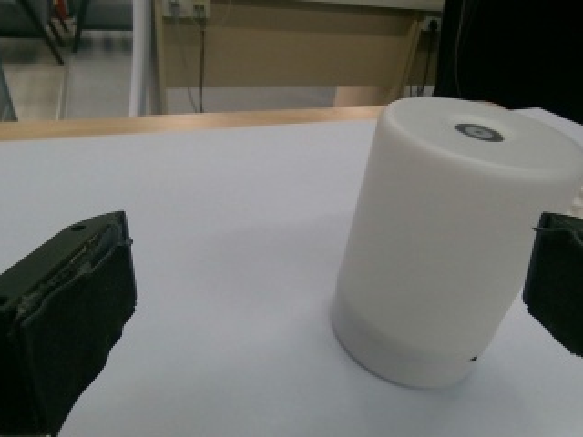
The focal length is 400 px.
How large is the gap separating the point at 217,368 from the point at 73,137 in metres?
0.29

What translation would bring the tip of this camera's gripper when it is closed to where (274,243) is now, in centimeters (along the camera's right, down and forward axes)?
(-2.1, 1.0, 16.9)

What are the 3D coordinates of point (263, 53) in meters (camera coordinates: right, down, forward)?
(-0.117, -0.682, 1.632)

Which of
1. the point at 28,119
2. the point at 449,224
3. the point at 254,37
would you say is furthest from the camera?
the point at 28,119

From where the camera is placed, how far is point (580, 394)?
0.679 ft

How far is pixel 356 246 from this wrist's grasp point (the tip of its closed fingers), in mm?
77

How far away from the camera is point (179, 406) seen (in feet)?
0.58

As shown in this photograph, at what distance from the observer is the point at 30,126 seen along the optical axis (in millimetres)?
427

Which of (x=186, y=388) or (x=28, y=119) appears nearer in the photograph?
(x=186, y=388)

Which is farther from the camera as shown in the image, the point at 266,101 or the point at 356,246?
the point at 266,101

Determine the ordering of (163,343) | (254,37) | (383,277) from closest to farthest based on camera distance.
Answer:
(383,277)
(163,343)
(254,37)

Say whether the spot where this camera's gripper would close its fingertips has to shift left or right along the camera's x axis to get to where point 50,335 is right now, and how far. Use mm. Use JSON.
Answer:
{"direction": "left", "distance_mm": 48}

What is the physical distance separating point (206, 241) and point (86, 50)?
11.382 ft

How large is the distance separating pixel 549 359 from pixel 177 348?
0.21 meters

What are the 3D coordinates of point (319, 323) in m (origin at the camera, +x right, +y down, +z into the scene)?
(0.016, 0.060, 0.227)

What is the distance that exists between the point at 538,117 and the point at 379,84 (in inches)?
57.77

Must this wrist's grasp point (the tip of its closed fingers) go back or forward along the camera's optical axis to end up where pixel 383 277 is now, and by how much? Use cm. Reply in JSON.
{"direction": "forward", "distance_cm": 6.1}

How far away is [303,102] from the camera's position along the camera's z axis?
7.277 feet

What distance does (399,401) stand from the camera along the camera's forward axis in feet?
0.63

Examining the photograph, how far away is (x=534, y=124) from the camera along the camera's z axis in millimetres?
178

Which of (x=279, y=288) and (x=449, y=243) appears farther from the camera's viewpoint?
(x=279, y=288)

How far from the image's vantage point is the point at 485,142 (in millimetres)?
152

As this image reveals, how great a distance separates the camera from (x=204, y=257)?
26.1 centimetres

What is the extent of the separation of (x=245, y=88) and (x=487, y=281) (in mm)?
1842

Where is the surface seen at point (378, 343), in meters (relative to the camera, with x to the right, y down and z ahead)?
(0.042, 0.060, 0.191)

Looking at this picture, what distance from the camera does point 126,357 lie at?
0.20 meters

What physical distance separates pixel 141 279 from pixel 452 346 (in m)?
0.18
